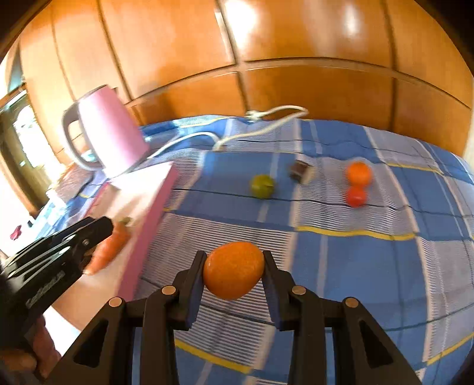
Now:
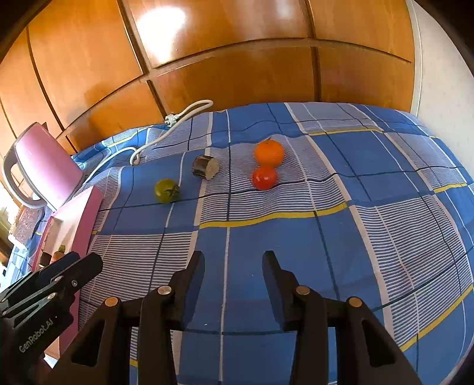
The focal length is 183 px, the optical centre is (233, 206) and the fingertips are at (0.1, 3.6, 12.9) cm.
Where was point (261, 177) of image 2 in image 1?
[353, 195]
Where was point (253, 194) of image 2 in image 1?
[345, 209]
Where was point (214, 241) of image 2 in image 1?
[312, 245]
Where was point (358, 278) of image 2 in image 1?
[416, 297]
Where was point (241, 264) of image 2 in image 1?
[335, 270]
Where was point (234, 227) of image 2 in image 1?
[329, 236]
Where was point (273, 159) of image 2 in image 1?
[363, 181]
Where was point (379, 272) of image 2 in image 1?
[429, 295]
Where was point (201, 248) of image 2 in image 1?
[298, 249]
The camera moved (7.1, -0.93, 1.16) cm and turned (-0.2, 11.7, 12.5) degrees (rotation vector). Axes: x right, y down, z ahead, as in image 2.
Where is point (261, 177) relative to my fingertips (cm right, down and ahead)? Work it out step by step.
Match in image 1: (353, 195)
Lens distortion: too large to triangulate
Estimated depth: about 20.1 cm
Right of the camera: about 3.2 cm
Down from the camera: about -3.3 cm
Offset = (right, down, depth) - fingertips = (3.2, -3.3, 20.1) - (0.1, 3.6, 12.9) = (3.1, -6.9, 7.2) cm
Would closing now pinch that exact spot? no
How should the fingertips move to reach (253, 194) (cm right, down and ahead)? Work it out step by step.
Match in image 1: (345, 209)
Lens distortion: too large to triangulate
Estimated depth: about 21.1 cm
Right of the camera = (x - centre x) * depth / focal length = (253 - 233) * 21.1 / 183 = 2.3 cm
Down from the camera = (y - centre y) * depth / focal length = (194 - 206) * 21.1 / 183 = -1.4 cm
Offset = (right, down, depth) - fingertips = (2.3, -1.4, 21.1) - (0.1, 3.6, 12.9) = (2.2, -5.0, 8.2) cm
Would closing now pinch that exact spot? no
